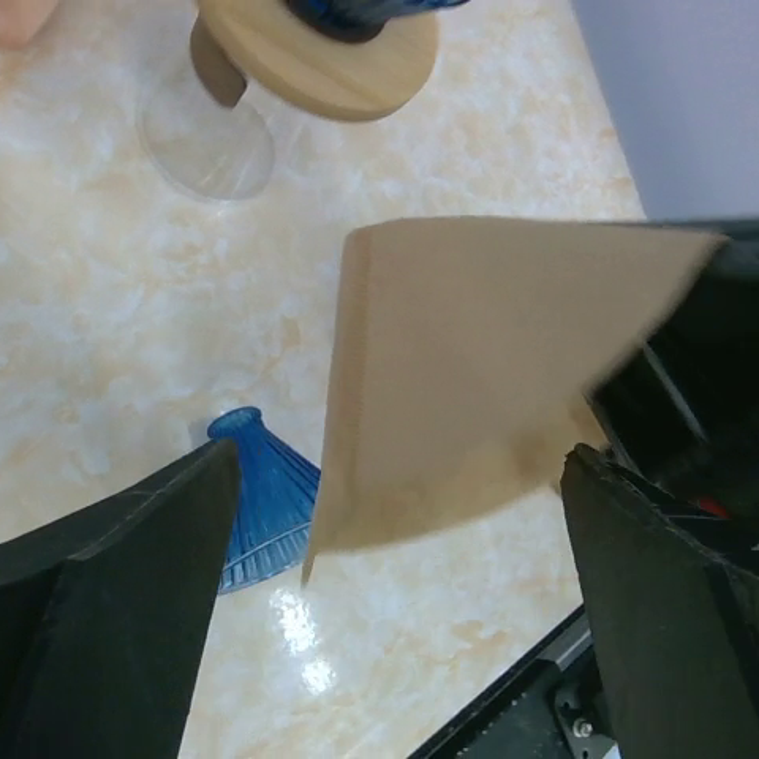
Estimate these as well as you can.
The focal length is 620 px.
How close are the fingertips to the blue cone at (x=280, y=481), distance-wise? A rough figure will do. About 19 cm.
